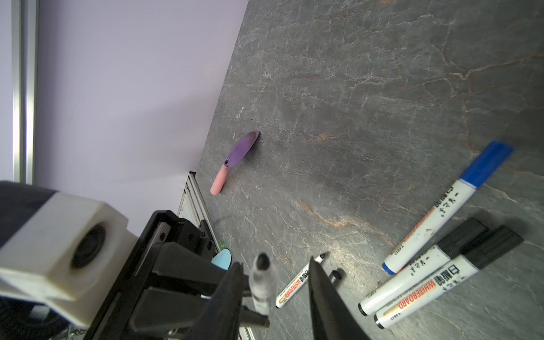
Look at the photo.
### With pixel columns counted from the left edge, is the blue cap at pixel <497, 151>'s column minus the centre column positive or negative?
positive

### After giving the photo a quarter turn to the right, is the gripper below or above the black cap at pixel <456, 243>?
above

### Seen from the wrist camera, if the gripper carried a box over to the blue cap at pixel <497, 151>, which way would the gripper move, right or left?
right

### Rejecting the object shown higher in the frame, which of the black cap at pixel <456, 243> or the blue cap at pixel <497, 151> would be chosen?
the black cap

